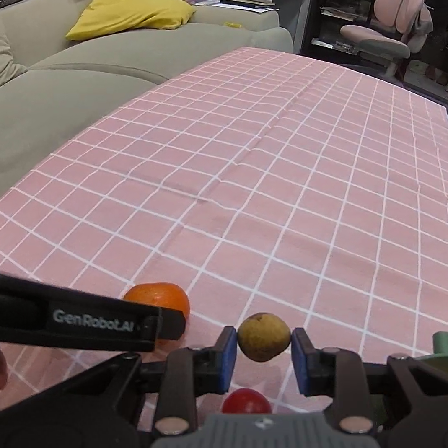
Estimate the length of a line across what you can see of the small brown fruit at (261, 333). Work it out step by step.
Actual size ≈ 2.2 cm
Edges: (251, 315), (275, 356)
Apparent size = √((275 − 251)² + (356 − 315)²) = 48 px
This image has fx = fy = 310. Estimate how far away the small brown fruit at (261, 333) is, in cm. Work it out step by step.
Depth = focal length × actual size / apparent size = 310 × 2.2 / 48 = 14.2 cm
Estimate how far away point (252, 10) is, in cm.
108.6
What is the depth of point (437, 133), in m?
0.549
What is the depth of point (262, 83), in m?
0.564
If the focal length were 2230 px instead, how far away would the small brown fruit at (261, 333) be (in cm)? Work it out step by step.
Depth = focal length × actual size / apparent size = 2230 × 2.2 / 48 = 102.2 cm
